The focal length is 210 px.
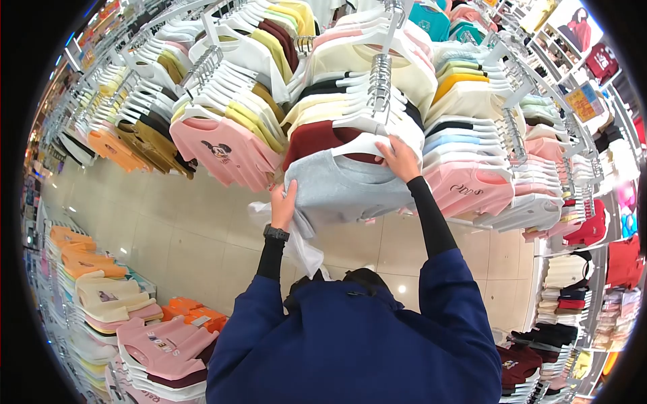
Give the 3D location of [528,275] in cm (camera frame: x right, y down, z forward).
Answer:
(263.5, 91.8, 183.3)

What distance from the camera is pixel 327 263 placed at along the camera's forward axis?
1509 mm

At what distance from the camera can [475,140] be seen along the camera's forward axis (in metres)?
0.568

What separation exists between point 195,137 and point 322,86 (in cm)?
51.5

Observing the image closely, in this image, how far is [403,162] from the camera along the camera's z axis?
0.428 m

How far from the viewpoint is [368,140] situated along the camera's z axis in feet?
1.483

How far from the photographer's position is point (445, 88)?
0.555 metres

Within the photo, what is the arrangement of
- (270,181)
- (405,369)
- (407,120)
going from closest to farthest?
(405,369) → (407,120) → (270,181)

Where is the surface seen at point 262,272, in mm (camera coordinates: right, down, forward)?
(-176, 145, 440)

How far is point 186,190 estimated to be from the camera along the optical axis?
4.758 feet

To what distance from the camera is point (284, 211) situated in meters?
0.472

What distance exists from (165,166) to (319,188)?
4.203 feet

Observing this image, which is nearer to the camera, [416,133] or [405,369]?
[405,369]

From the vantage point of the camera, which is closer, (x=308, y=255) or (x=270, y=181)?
(x=308, y=255)

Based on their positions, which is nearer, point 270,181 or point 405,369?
point 405,369

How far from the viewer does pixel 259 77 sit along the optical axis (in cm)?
59.6

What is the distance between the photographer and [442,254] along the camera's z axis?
1.265 feet

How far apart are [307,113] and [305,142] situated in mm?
92

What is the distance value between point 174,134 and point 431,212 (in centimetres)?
91.5

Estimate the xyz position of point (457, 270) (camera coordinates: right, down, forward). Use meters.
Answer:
(0.237, 0.122, 0.353)

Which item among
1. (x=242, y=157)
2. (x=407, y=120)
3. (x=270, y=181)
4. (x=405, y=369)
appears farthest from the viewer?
(x=270, y=181)

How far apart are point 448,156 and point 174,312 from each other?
1.777 meters

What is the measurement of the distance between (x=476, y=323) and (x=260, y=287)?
1.481 ft
